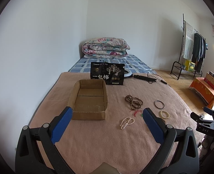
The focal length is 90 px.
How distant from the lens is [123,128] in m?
0.319

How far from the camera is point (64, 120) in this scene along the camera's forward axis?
0.087 m

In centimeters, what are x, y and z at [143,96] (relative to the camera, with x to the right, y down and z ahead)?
(22.9, 6.2, 49.6)

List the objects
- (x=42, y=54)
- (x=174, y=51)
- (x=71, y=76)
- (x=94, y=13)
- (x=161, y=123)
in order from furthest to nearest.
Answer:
(x=174, y=51), (x=94, y=13), (x=71, y=76), (x=42, y=54), (x=161, y=123)

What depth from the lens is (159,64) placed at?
6.061ft

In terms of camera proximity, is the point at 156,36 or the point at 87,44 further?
the point at 156,36

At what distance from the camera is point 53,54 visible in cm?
52.5

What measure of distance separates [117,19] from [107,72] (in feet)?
4.795

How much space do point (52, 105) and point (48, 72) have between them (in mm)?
249

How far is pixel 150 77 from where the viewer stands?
2.383 feet

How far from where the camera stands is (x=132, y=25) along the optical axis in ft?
4.528

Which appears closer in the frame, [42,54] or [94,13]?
[42,54]

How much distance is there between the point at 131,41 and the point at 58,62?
1532 millimetres

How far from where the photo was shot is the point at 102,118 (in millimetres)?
338

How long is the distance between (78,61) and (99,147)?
1.148 m

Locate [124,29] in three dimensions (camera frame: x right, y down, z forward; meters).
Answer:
(0.371, -1.169, 1.435)

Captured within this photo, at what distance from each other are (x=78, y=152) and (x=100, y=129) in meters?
0.133

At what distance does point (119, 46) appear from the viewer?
3.863ft

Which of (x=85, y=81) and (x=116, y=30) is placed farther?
(x=116, y=30)

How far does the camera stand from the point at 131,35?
1.492m

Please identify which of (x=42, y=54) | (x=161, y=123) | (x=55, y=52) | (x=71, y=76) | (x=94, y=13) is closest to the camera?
(x=161, y=123)

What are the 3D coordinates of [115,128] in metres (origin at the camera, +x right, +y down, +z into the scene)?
(0.036, 0.172, 0.319)

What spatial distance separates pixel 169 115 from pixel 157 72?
5.717 ft
